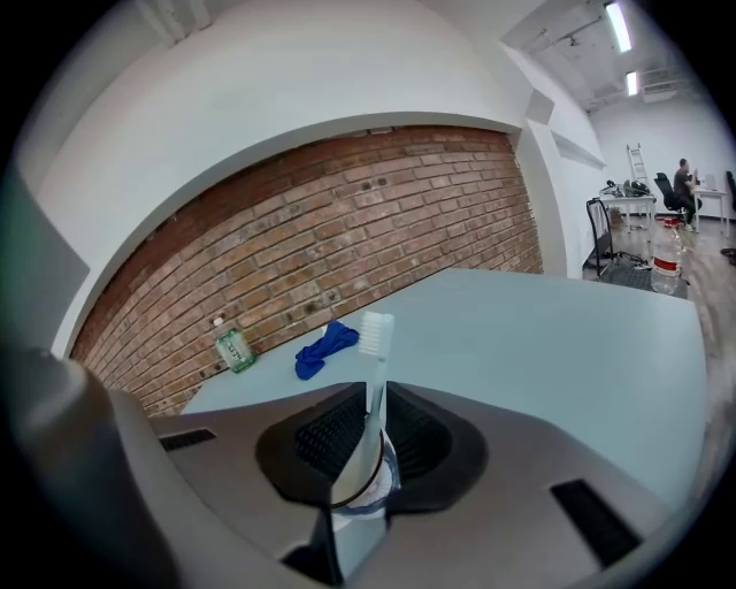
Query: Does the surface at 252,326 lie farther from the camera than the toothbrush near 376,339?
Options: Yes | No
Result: Yes
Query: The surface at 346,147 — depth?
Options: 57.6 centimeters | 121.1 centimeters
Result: 57.6 centimeters
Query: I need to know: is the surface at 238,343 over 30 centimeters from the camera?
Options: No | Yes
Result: Yes
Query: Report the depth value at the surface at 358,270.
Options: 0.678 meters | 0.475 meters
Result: 0.678 meters
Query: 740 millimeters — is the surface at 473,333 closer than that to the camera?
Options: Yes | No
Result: Yes
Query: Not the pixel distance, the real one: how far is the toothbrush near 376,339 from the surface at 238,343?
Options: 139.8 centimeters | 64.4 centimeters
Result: 64.4 centimeters
